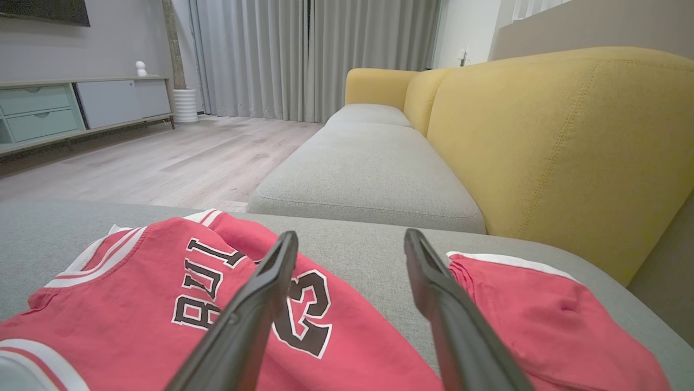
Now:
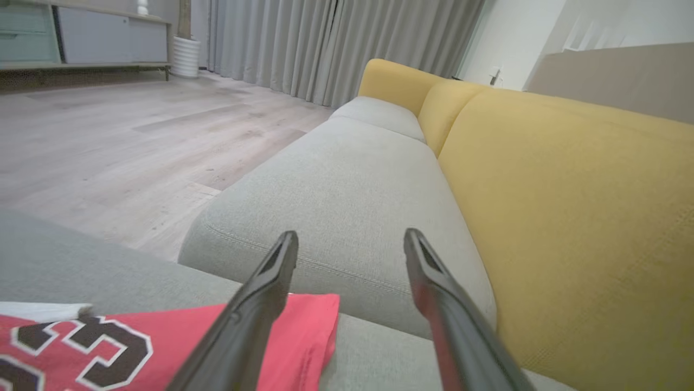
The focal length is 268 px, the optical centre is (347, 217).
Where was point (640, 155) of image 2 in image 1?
[547, 76]
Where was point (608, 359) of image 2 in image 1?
[564, 221]
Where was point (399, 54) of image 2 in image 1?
[375, 60]
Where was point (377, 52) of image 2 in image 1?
[354, 64]
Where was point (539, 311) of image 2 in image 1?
[510, 205]
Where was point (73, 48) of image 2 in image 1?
[92, 115]
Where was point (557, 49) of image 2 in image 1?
[508, 22]
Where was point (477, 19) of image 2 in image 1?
[438, 13]
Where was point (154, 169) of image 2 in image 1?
[189, 196]
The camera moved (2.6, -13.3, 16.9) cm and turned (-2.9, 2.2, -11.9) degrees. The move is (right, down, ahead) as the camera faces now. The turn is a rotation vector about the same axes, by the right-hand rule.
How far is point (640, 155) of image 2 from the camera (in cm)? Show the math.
In image 1: (547, 76)
Lens distortion: too large to triangulate
Depth by eye ≈ 34.5 cm
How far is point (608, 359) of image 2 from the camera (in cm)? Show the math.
In image 1: (564, 221)
Lens distortion: too large to triangulate
Depth by eye ≈ 35.8 cm
